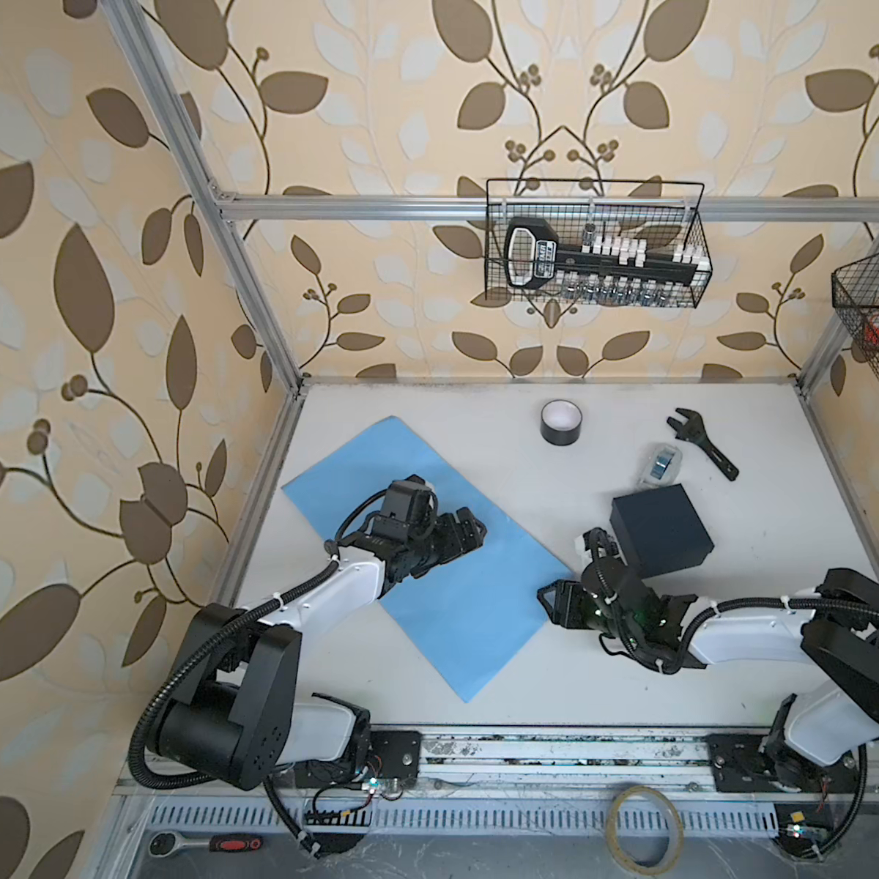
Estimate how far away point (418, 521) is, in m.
0.733
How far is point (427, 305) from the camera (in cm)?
111.1
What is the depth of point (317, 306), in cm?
111.2
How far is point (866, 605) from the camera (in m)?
0.480
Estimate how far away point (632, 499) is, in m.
0.945
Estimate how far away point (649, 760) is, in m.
0.766
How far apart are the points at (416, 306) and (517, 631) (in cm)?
66.2
